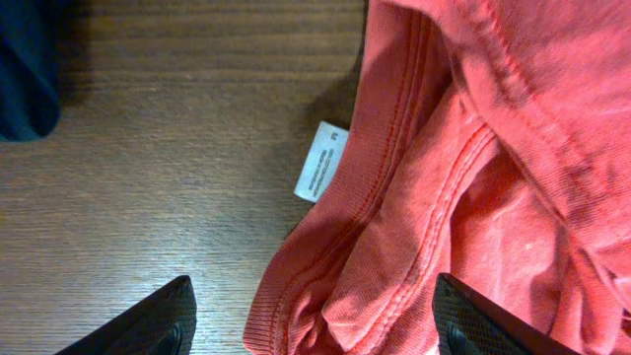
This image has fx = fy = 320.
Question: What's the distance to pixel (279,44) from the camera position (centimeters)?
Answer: 11.9 cm

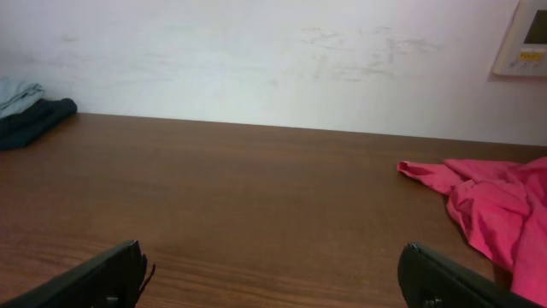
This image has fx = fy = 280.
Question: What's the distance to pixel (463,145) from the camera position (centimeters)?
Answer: 57.1 cm

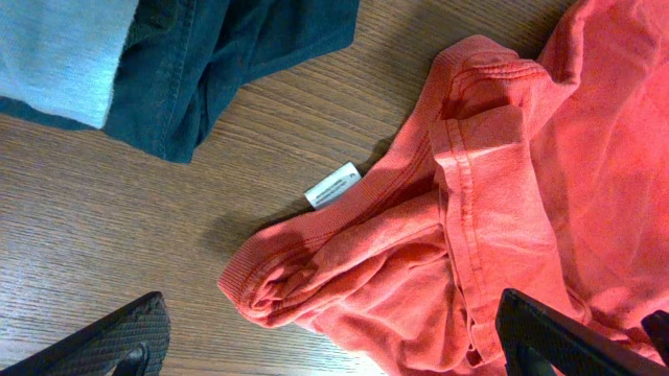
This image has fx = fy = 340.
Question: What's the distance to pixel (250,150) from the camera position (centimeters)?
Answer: 18.5 cm

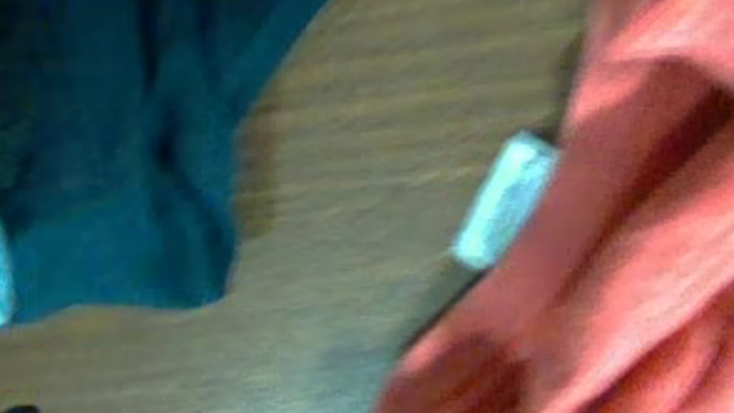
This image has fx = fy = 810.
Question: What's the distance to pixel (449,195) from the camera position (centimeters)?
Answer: 19.9 cm

